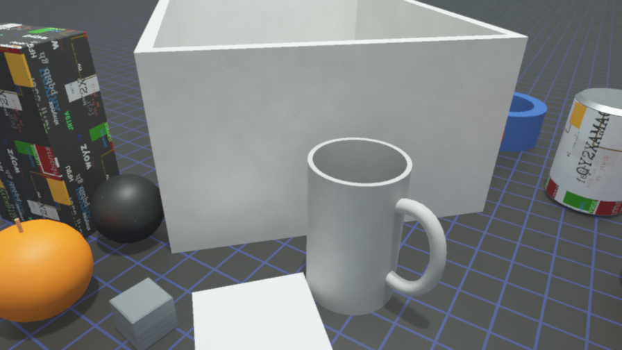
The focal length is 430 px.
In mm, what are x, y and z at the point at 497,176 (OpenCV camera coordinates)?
(215, 1, 490)

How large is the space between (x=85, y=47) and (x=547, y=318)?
1.344 feet

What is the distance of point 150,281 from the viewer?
0.294 metres

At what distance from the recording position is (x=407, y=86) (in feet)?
1.113

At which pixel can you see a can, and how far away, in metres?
[590, 155], 0.397 metres

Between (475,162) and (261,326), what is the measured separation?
0.794 ft

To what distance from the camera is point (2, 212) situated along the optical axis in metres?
0.397

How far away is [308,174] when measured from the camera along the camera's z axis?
0.282 meters

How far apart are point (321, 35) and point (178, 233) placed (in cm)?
45.5

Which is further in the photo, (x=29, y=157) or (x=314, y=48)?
(x=29, y=157)

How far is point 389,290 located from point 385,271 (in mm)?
27

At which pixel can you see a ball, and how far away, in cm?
[127,208], 34.1 cm

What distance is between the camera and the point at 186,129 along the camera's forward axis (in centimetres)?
31.4

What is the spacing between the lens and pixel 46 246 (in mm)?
277

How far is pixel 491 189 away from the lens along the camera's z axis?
463mm

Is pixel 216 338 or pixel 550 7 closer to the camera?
pixel 216 338

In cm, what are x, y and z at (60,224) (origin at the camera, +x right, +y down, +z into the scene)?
(-17.7, 3.5, 30.0)

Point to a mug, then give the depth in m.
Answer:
(363, 226), 0.269 m

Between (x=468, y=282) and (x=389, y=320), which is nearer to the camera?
(x=389, y=320)

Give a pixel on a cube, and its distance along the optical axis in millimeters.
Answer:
[144, 314], 269 millimeters

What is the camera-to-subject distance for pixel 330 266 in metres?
0.292
